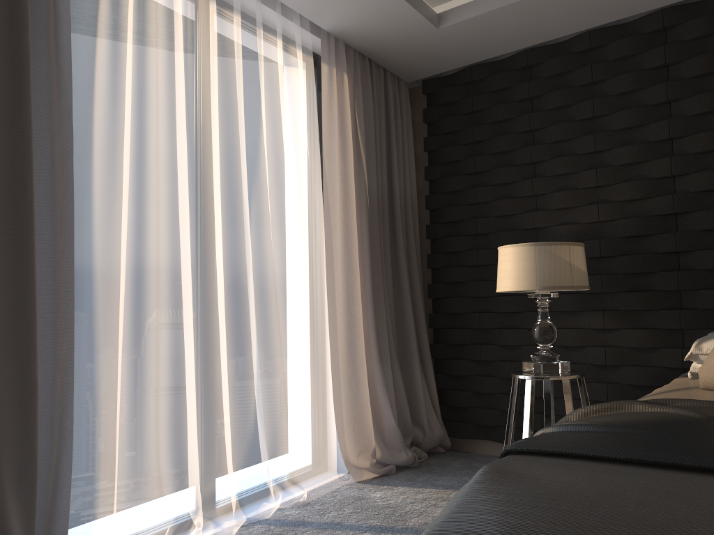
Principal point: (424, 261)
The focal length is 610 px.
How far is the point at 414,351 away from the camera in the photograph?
3.80 metres

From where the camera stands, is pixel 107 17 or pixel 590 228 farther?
pixel 590 228

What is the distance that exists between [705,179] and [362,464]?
93.9 inches

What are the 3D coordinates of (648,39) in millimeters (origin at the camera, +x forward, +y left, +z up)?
(3314, -1210, 1201)

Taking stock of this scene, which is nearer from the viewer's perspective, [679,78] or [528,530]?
[528,530]

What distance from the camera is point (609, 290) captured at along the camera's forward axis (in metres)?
3.37

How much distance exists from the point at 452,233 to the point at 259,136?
1540 mm

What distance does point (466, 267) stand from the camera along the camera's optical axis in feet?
12.9

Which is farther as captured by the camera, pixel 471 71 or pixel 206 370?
pixel 471 71

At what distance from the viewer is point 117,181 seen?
7.29ft

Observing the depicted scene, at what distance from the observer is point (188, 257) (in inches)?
97.0

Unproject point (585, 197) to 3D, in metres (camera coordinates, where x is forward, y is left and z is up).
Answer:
(3.49, -0.92, 0.36)

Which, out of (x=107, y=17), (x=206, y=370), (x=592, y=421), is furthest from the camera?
(x=206, y=370)

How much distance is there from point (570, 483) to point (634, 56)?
272cm

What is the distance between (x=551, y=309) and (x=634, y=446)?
2171 millimetres

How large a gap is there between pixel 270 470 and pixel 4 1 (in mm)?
2156

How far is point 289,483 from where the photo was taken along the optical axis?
2980mm

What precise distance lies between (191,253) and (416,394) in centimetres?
173

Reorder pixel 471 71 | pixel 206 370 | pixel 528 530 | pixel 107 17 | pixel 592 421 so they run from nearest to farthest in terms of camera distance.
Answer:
pixel 528 530 → pixel 592 421 → pixel 107 17 → pixel 206 370 → pixel 471 71

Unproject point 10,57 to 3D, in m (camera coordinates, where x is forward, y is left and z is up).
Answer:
(1.87, 1.26, 0.62)

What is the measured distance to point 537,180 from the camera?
12.0 ft

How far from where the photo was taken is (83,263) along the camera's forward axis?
2.13 metres

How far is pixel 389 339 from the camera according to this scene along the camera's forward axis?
12.1ft
